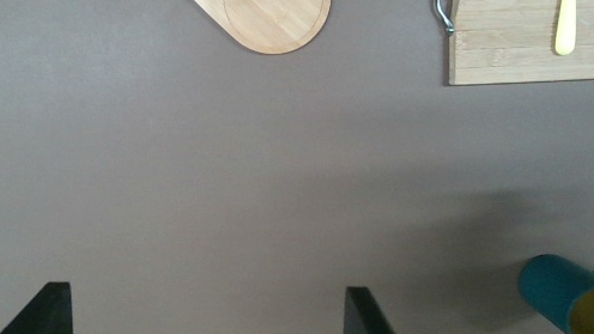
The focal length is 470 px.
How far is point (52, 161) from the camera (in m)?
0.589
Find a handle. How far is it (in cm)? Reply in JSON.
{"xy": [565, 24], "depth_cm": 54.9}
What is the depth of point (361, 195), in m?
0.596
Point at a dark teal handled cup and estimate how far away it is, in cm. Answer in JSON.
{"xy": [576, 298], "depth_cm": 51.8}
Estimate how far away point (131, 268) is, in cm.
60.6
